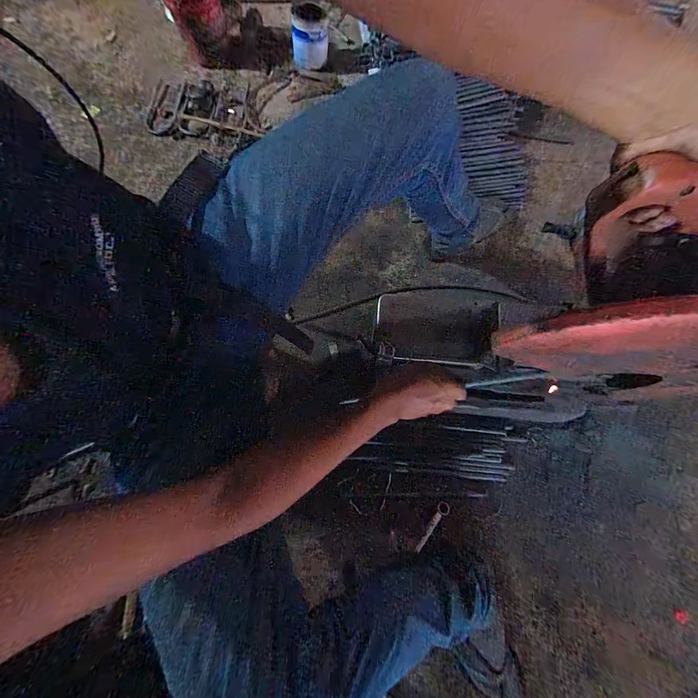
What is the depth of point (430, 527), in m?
0.625
